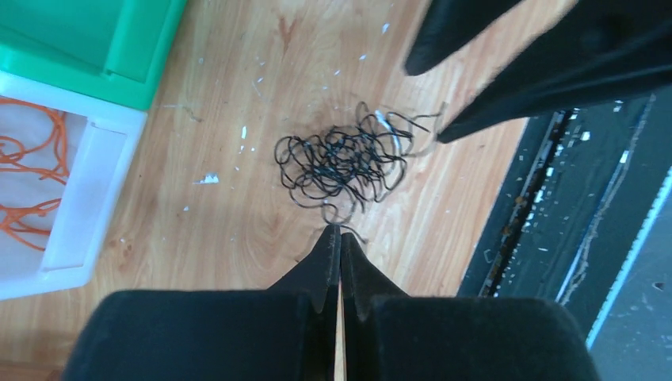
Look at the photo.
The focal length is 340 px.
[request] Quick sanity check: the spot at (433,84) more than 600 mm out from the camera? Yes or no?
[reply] No.
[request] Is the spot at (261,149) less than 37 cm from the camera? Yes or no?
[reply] Yes.
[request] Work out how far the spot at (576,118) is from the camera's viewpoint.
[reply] 28.7 cm.
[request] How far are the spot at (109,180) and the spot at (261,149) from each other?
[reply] 9.6 cm.
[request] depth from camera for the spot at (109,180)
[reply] 20.5 cm.
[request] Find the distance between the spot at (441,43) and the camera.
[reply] 14.1 cm.
